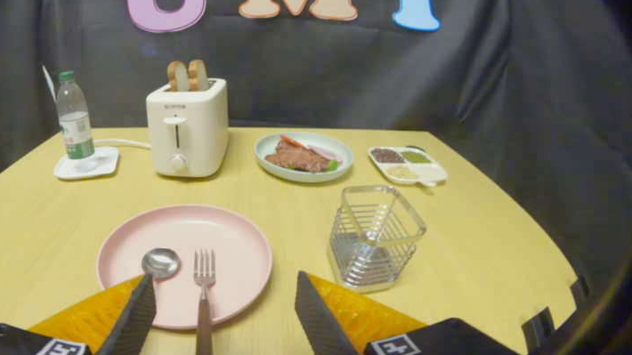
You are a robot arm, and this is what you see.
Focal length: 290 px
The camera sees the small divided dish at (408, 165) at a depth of 63 cm.
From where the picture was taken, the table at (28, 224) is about 29 cm away.
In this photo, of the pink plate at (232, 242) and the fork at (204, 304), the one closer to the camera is the fork.
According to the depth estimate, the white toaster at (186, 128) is 45 cm from the camera.
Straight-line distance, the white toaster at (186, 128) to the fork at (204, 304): 33 cm.
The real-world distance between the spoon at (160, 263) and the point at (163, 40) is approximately 74 cm.
